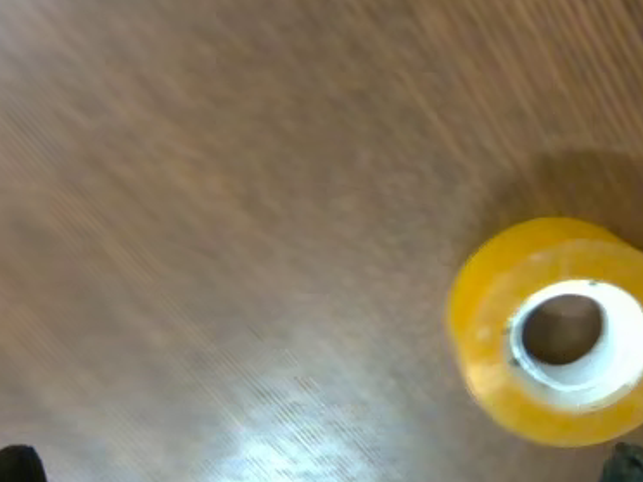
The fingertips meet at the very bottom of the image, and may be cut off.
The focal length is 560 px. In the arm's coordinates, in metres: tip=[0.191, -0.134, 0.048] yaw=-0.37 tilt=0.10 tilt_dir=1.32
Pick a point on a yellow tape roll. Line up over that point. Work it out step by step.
Yellow tape roll: at (569, 329)
Going straight down, the gripper lands at: (328, 316)
Gap right in the image ≈ 0.066 m
Gap up in the image ≈ -0.002 m
Image right, in the arm's axes = (cos(yaw), sin(yaw)) = (cos(-0.37), sin(-0.37)) = (0.932, -0.362)
Image up, in the arm's axes = (-sin(yaw), cos(yaw)) = (0.362, 0.932)
Move = gap right * image right + gap up * image up = 0.066 * (0.932, -0.362) + (-0.002) * (0.362, 0.932) = (0.061, -0.026) m
New position = tip + move = (0.191, -0.134) + (0.061, -0.026) = (0.252, -0.160) m
Distance to move = sqrt(0.061^2 + (-0.026)^2) = 0.066 m
Lined up already (within 0.02 m)? 0.066 >= 0.02, so no
